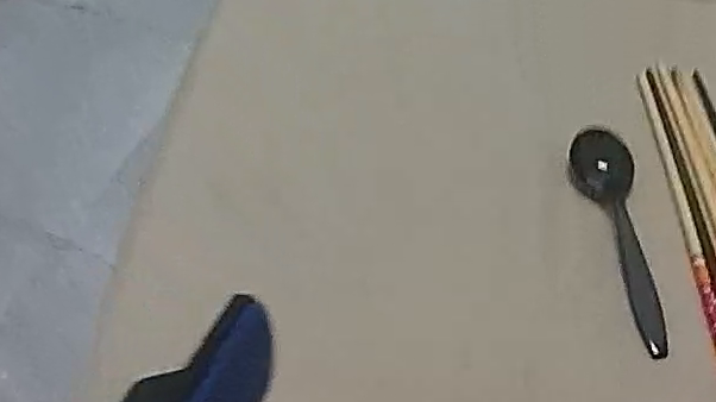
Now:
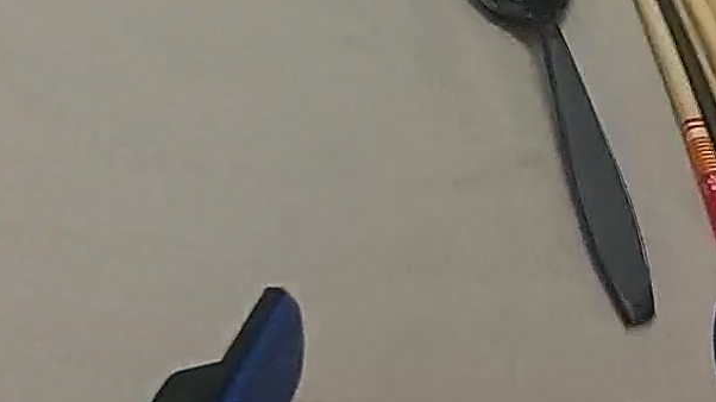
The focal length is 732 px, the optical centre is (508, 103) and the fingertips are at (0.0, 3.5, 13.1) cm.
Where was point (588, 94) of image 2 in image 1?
[639, 242]
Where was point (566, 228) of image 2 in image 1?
[623, 311]
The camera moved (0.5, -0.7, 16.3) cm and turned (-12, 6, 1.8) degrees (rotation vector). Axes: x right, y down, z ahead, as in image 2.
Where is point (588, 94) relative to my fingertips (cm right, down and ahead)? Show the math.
Match in image 1: (639, 242)
Lens distortion: too large to triangulate
Depth ≈ 20.4 cm
Right of the camera = (x - centre x) × depth / focal length = (588 - 508) × 20.4 / 732 = 2.2 cm
Down from the camera = (y - centre y) × depth / focal length = (94 - 103) × 20.4 / 732 = -0.3 cm
From the fingertips = (right, down, depth) - fingertips = (2.2, -0.3, 20.4) - (0.0, 3.5, 13.1) = (2.2, -3.8, 7.3) cm
Between the fingers? no
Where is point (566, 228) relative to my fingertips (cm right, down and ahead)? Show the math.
Match in image 1: (623, 311)
Lens distortion: too large to triangulate
Depth ≈ 18.0 cm
Right of the camera = (x - centre x) × depth / focal length = (566 - 508) × 18.0 / 732 = 1.4 cm
Down from the camera = (y - centre y) × depth / focal length = (228 - 103) × 18.0 / 732 = 3.1 cm
From the fingertips = (right, down, depth) - fingertips = (1.4, 3.1, 18.0) - (0.0, 3.5, 13.1) = (1.4, -0.4, 4.9) cm
Between the fingers? no
